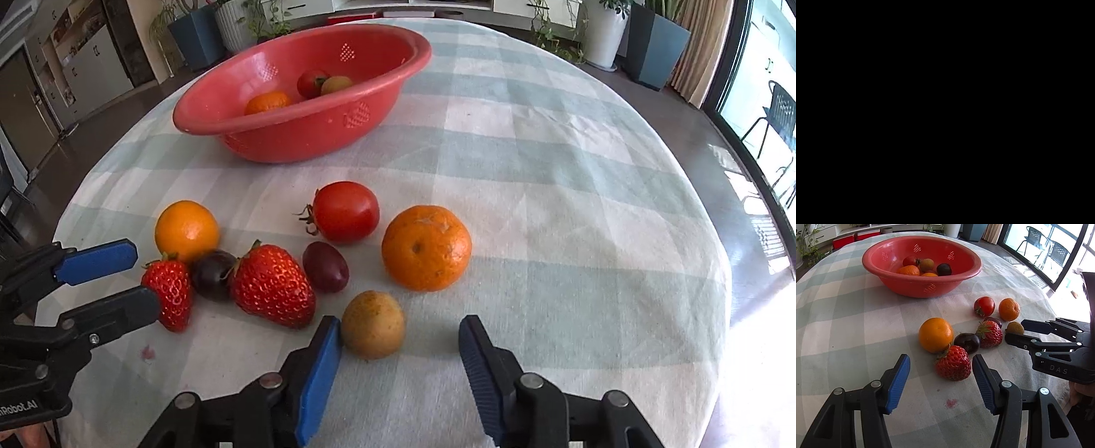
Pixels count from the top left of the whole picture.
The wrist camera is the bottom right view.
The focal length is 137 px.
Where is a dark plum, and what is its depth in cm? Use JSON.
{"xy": [966, 342], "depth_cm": 15.3}
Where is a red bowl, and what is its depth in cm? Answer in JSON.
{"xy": [909, 287], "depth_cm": 17.7}
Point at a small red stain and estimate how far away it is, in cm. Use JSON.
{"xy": [951, 403], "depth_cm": 12.9}
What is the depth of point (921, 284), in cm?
17.0
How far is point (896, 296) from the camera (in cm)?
21.6
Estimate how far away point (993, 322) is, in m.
0.171
